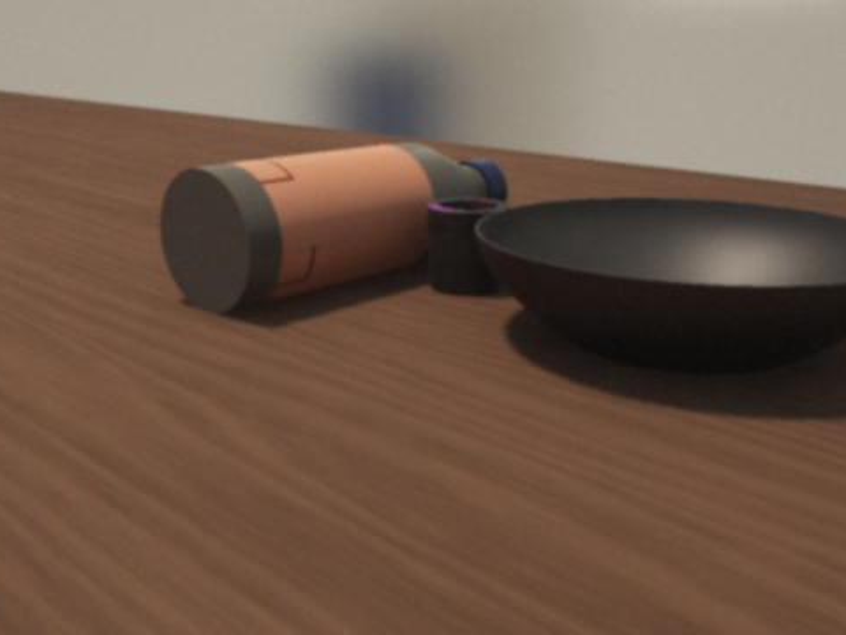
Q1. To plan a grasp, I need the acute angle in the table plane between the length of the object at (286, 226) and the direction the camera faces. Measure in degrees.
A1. 41°.

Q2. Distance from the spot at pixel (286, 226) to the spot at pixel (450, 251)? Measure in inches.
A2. 2.7 inches.

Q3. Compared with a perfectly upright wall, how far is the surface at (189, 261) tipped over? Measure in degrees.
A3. 0°.

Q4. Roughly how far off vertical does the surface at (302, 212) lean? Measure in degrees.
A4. 23°.

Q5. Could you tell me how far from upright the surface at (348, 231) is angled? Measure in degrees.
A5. 1°.

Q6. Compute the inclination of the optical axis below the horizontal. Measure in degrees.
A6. 16°.

